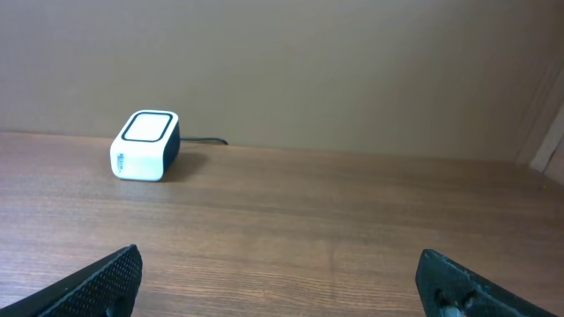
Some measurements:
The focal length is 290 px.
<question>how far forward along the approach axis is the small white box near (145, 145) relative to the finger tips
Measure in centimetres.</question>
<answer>36.2cm</answer>
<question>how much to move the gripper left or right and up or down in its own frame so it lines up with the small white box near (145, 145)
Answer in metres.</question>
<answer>0.223m left, then 0.106m down</answer>
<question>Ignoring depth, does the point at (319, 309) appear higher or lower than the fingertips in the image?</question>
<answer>lower</answer>
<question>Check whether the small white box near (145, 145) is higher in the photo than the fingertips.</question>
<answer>yes</answer>
